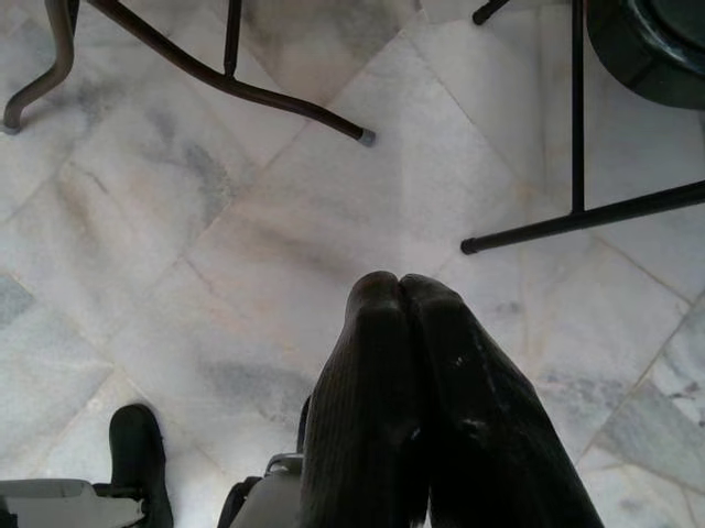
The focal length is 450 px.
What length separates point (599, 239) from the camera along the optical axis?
687 mm

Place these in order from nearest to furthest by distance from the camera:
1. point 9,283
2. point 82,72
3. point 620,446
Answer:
point 620,446
point 9,283
point 82,72

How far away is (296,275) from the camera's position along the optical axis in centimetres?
68.3

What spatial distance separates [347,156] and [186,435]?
1.601ft

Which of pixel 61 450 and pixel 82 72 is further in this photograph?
pixel 82 72

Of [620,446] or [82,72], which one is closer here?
[620,446]

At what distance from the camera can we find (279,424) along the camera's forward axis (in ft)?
2.098

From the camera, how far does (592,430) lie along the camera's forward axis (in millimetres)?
637

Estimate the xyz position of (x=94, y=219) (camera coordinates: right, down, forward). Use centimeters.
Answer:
(-41.9, -6.7, 71.5)

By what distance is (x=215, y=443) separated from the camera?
0.637 metres

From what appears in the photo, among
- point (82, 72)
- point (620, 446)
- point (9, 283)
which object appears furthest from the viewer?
point (82, 72)

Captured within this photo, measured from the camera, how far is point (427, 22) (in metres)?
0.774

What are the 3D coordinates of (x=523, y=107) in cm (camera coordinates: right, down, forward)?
(28.6, -25.8, 74.0)

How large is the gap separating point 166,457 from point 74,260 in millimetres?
340

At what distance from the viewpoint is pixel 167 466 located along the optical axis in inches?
24.92

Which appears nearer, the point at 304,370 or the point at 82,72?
the point at 304,370

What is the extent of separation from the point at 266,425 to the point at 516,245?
0.461m

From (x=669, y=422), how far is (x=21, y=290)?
0.996 m

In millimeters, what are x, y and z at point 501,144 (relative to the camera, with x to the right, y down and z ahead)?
(243, -190, 723)

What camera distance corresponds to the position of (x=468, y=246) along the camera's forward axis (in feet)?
2.201

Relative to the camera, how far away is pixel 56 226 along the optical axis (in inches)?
28.18

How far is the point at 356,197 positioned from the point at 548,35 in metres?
0.456

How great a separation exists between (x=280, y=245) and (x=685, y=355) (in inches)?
24.68
